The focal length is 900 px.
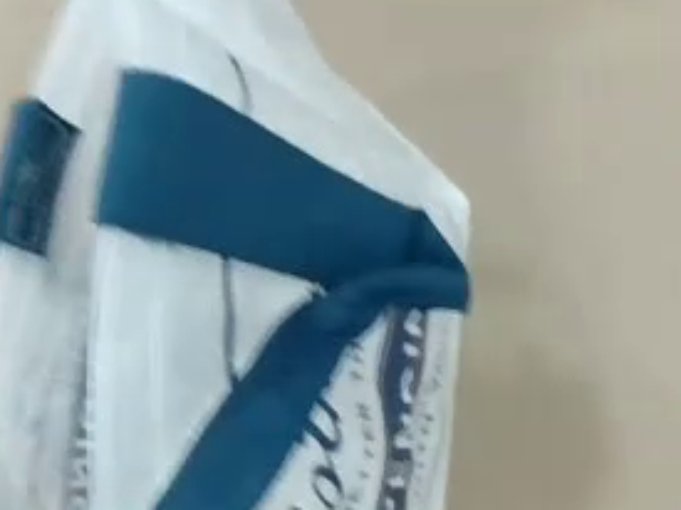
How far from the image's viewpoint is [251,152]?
238 millimetres

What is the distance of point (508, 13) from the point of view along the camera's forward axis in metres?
0.489

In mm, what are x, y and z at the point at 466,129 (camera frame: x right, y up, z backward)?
(69, 69, -484)

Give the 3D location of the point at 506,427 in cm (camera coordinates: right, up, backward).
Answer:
(8.8, -9.0, -46.3)

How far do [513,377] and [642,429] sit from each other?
0.076 m

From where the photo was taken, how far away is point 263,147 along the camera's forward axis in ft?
0.803

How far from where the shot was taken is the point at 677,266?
46.1 centimetres

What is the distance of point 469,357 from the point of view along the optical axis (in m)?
0.469

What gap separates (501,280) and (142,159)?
0.304 m

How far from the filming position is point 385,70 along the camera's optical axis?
1.622ft

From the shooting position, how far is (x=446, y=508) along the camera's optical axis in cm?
46.2

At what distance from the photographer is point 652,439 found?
0.452 m

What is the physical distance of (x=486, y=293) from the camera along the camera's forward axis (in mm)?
473

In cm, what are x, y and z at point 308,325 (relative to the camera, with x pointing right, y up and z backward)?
(-0.9, -2.0, -25.3)
